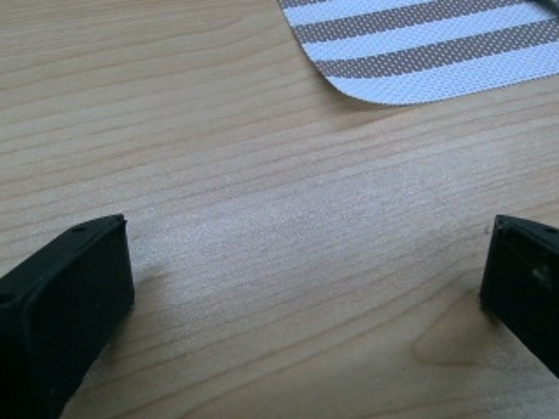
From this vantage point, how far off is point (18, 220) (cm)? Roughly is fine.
about 11 centimetres
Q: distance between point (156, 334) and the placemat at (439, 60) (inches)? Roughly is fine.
about 5 inches
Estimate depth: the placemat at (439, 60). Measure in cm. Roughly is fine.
about 14 centimetres
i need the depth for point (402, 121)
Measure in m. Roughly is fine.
about 0.13 metres
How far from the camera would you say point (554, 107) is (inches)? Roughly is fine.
about 5 inches
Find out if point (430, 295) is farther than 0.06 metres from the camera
yes
